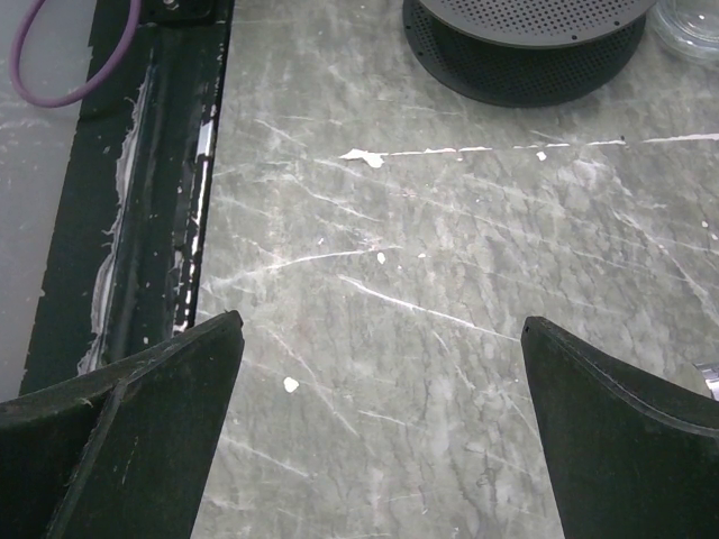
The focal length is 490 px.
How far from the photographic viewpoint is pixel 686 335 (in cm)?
30.0

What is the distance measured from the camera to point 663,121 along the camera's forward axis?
348mm

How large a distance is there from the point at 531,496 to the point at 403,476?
0.257ft

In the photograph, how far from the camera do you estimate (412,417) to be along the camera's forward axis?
1.025 ft

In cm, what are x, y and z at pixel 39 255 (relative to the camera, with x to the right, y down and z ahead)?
(-24.4, -1.1, 39.0)

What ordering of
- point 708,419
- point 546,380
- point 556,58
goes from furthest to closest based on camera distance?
point 556,58 → point 546,380 → point 708,419

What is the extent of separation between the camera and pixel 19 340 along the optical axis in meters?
0.370

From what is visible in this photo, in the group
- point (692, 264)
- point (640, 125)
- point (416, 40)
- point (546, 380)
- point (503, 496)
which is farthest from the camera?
point (416, 40)

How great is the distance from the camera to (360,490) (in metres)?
0.304

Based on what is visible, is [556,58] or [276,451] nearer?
[276,451]

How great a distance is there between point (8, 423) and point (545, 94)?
38.7 cm

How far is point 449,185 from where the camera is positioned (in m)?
0.359

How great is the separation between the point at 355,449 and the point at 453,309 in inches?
4.39

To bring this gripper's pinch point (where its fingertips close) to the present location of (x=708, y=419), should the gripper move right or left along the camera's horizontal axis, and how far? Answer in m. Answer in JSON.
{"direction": "right", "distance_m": 0.045}

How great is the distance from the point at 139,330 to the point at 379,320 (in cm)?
17.2

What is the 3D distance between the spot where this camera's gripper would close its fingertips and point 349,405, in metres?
0.186

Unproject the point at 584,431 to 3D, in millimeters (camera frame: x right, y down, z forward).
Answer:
(46, 33, 96)

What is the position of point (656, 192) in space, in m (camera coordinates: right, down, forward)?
(0.213, -0.055, 0.332)

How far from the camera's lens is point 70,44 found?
45.6 centimetres

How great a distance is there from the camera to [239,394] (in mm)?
335

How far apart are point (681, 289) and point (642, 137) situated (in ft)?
0.388

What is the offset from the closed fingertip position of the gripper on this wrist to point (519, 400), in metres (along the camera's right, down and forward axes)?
(0.096, 0.066, 0.155)

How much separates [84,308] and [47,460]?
0.334 metres

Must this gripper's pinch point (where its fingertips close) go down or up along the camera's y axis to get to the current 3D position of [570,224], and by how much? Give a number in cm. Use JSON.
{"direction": "up", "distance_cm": 5.0}

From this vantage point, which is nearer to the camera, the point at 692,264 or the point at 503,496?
the point at 503,496

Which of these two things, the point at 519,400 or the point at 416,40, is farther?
the point at 416,40

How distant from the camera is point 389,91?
0.393 metres
